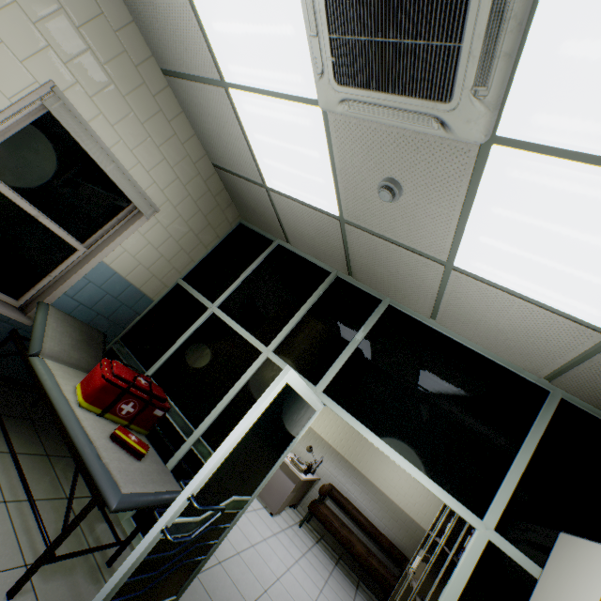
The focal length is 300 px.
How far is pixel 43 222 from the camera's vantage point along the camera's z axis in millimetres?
2832

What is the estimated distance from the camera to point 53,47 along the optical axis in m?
2.28

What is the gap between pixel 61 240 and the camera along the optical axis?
3027mm

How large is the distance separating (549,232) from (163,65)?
131 inches

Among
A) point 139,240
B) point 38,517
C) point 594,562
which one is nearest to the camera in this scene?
point 594,562

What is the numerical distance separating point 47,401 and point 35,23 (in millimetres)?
2761

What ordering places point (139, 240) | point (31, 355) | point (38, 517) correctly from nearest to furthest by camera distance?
point (38, 517), point (31, 355), point (139, 240)

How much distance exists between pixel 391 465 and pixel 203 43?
26.4 feet

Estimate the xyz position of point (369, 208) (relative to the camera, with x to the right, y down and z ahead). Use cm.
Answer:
(54, -72, 235)

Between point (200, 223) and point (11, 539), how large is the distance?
3.33m

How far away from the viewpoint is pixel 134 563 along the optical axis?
1775 millimetres

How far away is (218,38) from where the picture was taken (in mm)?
2051

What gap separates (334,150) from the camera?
2123mm

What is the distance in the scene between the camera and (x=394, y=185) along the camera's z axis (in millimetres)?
1945

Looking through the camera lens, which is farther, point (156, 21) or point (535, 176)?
point (156, 21)

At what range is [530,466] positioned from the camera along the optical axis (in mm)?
2305

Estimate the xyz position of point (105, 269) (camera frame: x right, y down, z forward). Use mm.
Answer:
(-2181, -342, 3363)

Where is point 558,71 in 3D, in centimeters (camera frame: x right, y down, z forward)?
(93, -82, 108)

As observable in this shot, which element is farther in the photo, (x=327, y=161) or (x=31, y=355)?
(x=31, y=355)

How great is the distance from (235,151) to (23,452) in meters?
3.36

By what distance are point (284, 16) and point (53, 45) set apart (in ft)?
6.38

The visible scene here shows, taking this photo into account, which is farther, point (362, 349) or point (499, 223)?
point (362, 349)

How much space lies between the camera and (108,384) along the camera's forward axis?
2387mm
